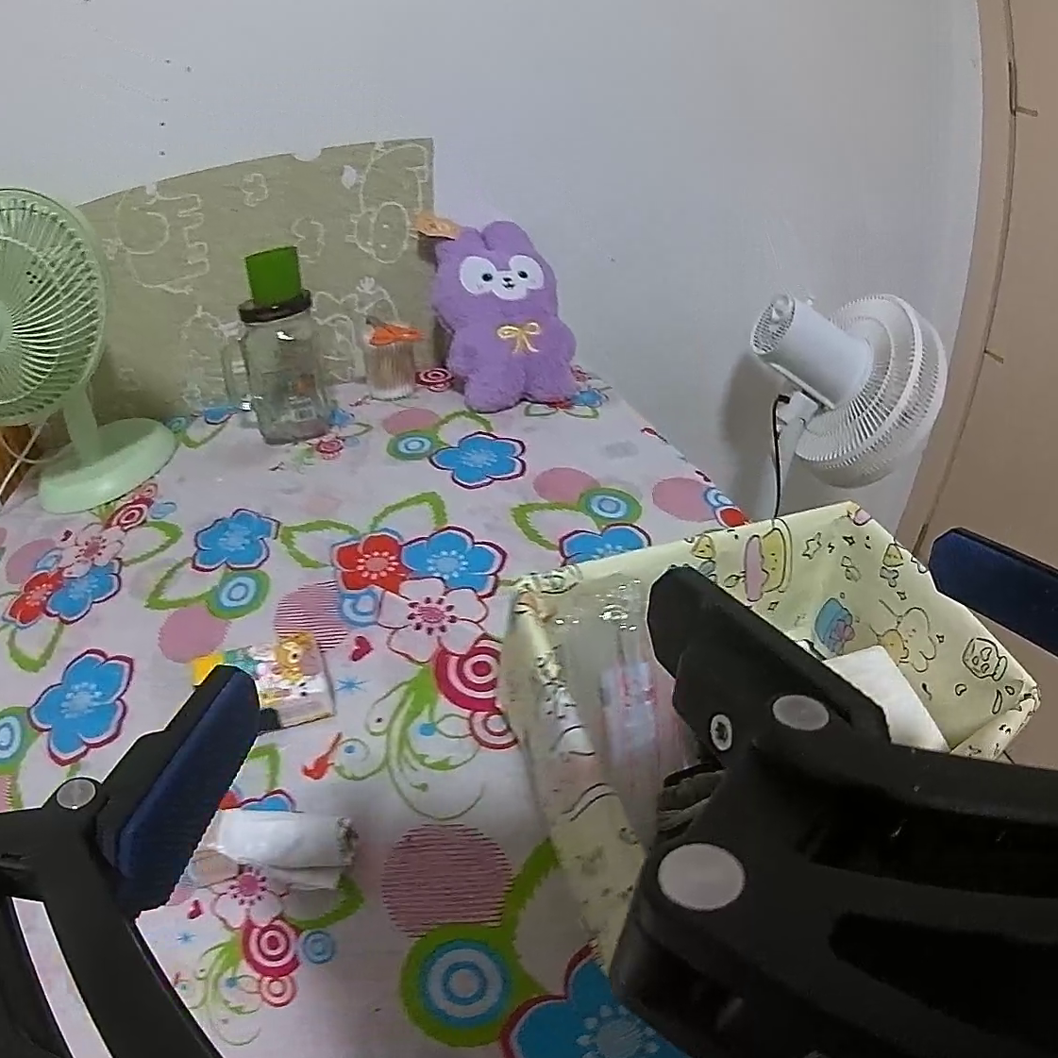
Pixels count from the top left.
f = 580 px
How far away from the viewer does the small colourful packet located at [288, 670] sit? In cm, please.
29
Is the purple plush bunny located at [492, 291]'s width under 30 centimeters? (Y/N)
Y
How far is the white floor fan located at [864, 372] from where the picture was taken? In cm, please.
64
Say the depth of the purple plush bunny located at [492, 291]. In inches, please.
22
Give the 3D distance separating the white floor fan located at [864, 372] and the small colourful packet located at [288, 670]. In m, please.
0.74
